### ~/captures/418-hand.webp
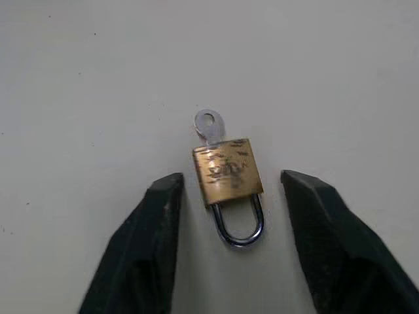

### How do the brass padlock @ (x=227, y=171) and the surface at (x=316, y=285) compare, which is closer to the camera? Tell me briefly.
Going with the surface at (x=316, y=285).

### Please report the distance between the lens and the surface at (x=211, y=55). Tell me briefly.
About 0.129 m from the camera.

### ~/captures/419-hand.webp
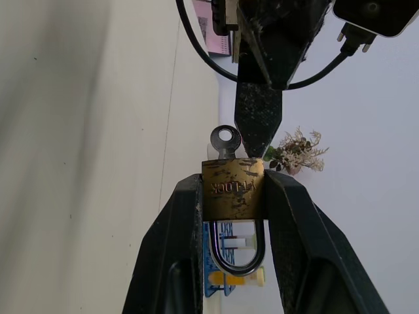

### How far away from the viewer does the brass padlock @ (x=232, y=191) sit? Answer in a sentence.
The brass padlock @ (x=232, y=191) sits about 0.092 m away.

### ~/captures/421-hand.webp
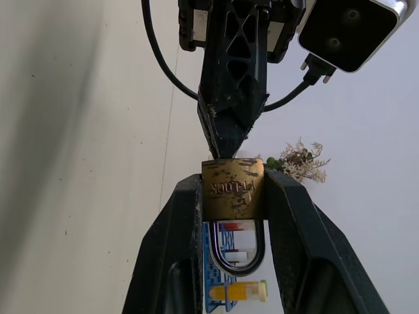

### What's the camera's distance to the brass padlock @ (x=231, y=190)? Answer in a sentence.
It's roughly 0.093 m from the lens.

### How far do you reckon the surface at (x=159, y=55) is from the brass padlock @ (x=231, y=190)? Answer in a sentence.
It comes to 0.174 m.

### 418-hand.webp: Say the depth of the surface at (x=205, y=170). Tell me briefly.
Estimated at 0.098 m.

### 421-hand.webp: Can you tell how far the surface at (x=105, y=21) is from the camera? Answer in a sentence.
That's 0.278 m.

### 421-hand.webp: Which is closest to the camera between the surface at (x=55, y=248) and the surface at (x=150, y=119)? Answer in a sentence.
The surface at (x=55, y=248) is the nearer one.

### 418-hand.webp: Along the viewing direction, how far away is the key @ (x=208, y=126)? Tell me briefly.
Roughly 0.116 m from the viewpoint.

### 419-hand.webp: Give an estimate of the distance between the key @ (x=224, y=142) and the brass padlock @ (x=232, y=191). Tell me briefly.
0.024 m

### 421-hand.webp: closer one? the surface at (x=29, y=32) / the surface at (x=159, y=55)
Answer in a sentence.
That's the surface at (x=29, y=32).

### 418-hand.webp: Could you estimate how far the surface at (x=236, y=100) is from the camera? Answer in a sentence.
The camera is 0.125 m from the surface at (x=236, y=100).

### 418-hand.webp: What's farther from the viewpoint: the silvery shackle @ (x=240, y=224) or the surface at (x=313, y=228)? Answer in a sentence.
I'd go with the silvery shackle @ (x=240, y=224).

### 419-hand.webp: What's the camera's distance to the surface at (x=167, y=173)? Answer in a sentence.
It's 0.413 m away.

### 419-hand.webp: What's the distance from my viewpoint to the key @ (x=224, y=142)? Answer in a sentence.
It's 0.108 m away.

